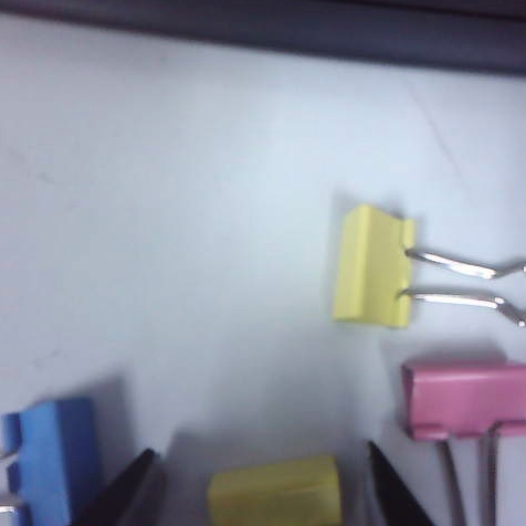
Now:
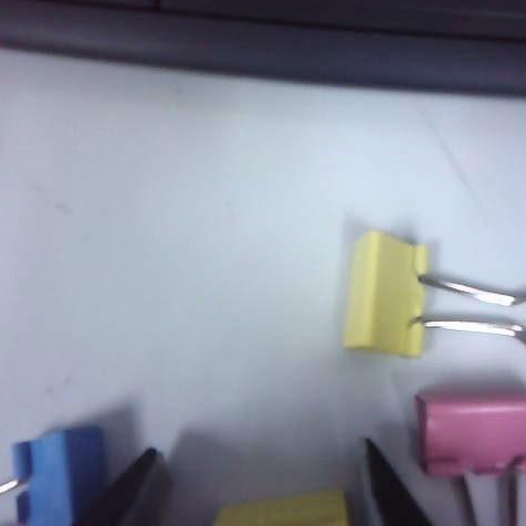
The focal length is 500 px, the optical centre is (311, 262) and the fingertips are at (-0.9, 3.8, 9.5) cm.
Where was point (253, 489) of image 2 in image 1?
[245, 457]
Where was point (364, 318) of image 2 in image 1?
[354, 292]
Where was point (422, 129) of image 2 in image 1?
[409, 105]
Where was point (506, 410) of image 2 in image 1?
[487, 378]
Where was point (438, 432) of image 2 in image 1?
[423, 400]
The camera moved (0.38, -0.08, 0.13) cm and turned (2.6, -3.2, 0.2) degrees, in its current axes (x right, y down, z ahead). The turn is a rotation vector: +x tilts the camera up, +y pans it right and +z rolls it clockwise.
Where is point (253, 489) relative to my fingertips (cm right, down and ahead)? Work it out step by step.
Same point in image 1: (245, 457)
Lens distortion: small
Corrected for the turn = (245, 457) rotated by (-2.6, 3.2, -0.2) degrees = (273, 483)
Disparity in x = 273 - 253 = 20 px
Pixels from centre = 273 - 311 = -38 px
Depth = (focal length × move right - pixels from centre × move ahead) / disparity = (500 × 0.38 - (-38) × 0.13) / 20 = (190 - (-4.94)) / 20 = 194.94 / 20 = 9.7 cm
Right of the camera = (x - centre x) × depth / focal length = (253 - 311) × 9.7 / 500 = -1.1 cm
Down from the camera = (y - centre y) × depth / focal length = (489 - 262) × 9.7 / 500 = 4.4 cm
Offset = (right, down, depth) - fingertips = (-1.1, 4.4, 9.7) - (-0.9, 3.8, 9.5) = (-0.2, 0.6, 0.2) cm
Between the fingers? yes
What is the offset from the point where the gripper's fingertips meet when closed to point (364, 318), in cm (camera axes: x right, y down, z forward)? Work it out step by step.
Same point in image 1: (354, 292)
Lens distortion: small
Corrected for the turn = (354, 292) rotated by (-2.6, 3.2, -0.2) degrees = (383, 315)
Disparity in x = 383 - 364 = 19 px
Pixels from centre = 383 - 311 = 72 px
Depth = (focal length × move right - pixels from centre × move ahead) / disparity = (500 × 0.38 - 72 × 0.13) / 19 = (190 - 9.36) / 19 = 180.64 / 19 = 9.5 cm
Right of the camera = (x - centre x) × depth / focal length = (364 - 311) × 9.5 / 500 = 1.0 cm
Down from the camera = (y - centre y) × depth / focal length = (318 - 262) × 9.5 / 500 = 1.1 cm
Offset = (right, down, depth) - fingertips = (1.0, 1.1, 9.5) - (-0.9, 3.8, 9.5) = (1.9, -2.7, 0.0) cm
Between the fingers? no
